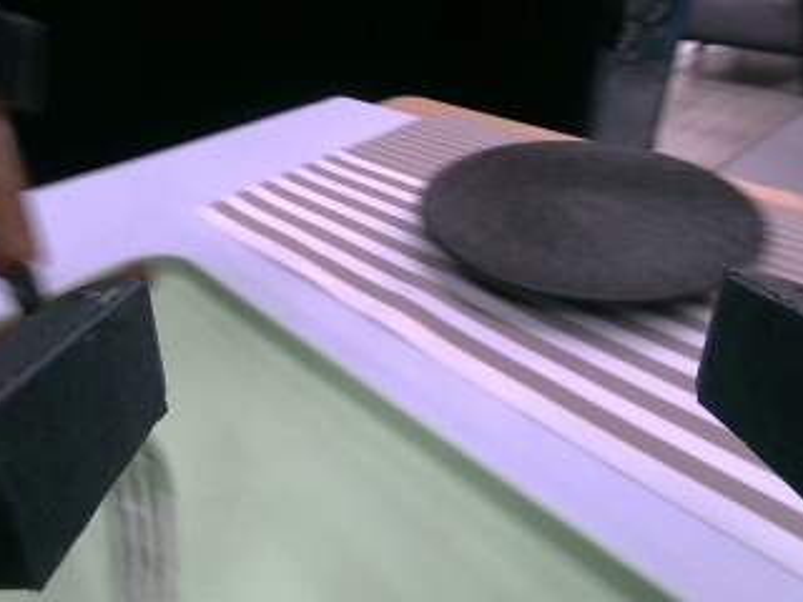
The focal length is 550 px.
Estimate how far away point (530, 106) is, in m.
1.441
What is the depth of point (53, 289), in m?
0.332
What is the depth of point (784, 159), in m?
2.084
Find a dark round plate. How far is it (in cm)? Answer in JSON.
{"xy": [573, 219], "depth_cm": 35.7}
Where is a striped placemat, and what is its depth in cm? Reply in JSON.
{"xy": [593, 367], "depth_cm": 26.0}
